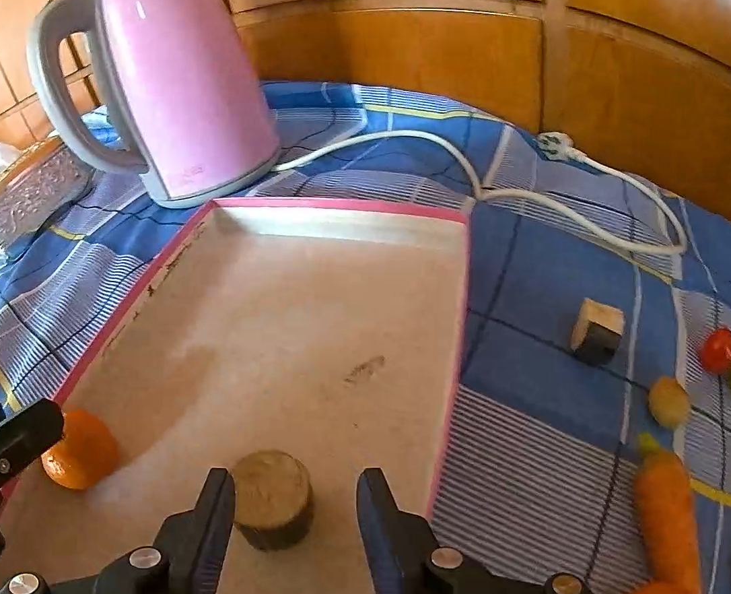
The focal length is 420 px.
Prompt: Tell me how far into the scene the wood stub at pixel (272, 508) sits, measured from the camera. Report lengths in meters. Number only.
Response: 0.132

Prompt: I'd like to know the distance between the wood stub at pixel (272, 508) and the surface at (191, 291). Report lengths in meters. Number only.
Response: 0.169

Prompt: Which is farther from the spot the photo was taken from, the surface at (486, 126) or the surface at (196, 237)?
Response: surface at (486, 126)

Prompt: Range to the surface at (292, 129) in meters? Number only.
Response: 0.456

Prompt: For this photo, is the surface at (191, 291) or the surface at (61, 184) closer to the camera?
Response: surface at (191, 291)

Prompt: how far away is the surface at (472, 211) from the camera in this shot
Report lengths in meters. Number only.
Response: 0.282

